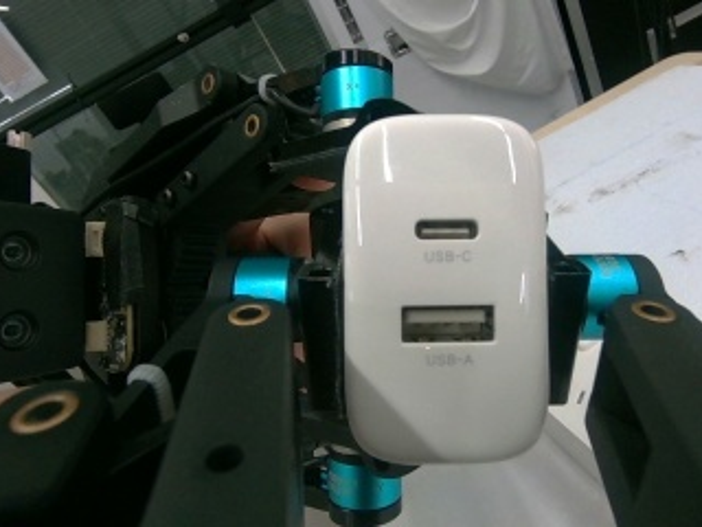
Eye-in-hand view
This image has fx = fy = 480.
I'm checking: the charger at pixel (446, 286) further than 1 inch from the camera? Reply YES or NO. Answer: YES.
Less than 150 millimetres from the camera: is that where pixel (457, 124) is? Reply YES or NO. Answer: YES.
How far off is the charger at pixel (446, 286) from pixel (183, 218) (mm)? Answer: 83 millimetres.
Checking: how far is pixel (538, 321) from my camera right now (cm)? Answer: 7.6 centimetres.
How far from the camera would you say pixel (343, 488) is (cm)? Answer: 9.6 centimetres.
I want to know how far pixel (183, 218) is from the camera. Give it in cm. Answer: 13.2 centimetres.
